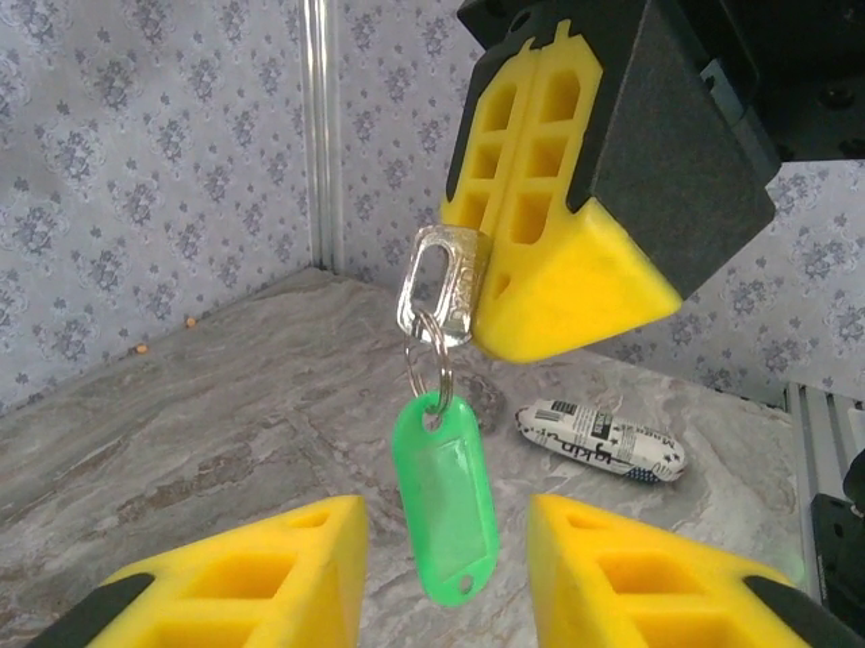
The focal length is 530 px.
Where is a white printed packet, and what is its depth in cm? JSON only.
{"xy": [602, 442], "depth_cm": 49.3}
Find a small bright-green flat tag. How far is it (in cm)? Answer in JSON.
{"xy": [446, 500], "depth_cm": 11.1}
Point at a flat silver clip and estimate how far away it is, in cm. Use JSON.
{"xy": [449, 285], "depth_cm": 10.7}
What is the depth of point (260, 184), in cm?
78.1
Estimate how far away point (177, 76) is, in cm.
62.2
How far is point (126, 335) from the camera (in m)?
0.65
